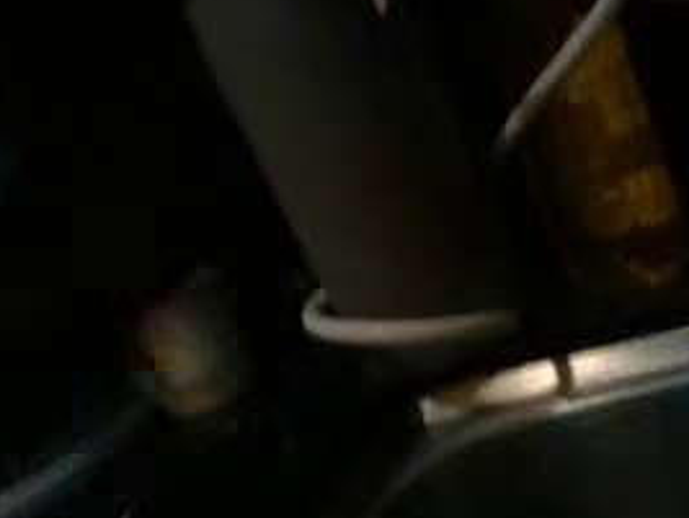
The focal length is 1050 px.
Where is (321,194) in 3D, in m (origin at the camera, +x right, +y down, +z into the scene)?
(-0.011, -0.035, 0.567)

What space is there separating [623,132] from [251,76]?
19.6 centimetres

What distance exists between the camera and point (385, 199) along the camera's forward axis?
21.86 inches

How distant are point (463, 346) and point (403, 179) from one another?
95mm

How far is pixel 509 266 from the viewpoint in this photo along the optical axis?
1.919ft

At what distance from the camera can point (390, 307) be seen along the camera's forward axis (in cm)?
57.4

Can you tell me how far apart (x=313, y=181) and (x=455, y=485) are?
0.177 metres

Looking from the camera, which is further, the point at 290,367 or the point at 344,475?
the point at 290,367

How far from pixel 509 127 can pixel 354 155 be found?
87 millimetres

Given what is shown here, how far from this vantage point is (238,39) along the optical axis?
1.804 feet

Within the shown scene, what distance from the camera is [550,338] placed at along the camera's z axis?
0.559 meters

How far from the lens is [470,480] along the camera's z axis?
54.3 centimetres

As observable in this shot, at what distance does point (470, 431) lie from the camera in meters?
0.553

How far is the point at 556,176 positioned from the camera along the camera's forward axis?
586mm

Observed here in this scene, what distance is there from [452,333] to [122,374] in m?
0.276

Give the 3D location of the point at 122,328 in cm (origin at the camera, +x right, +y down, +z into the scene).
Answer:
(-14.2, 4.5, 70.6)

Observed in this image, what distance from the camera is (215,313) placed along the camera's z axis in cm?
69.7

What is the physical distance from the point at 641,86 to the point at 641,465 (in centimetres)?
21.0

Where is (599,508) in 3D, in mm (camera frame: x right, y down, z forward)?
(133, 130, 532)

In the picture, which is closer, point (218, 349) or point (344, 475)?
point (344, 475)
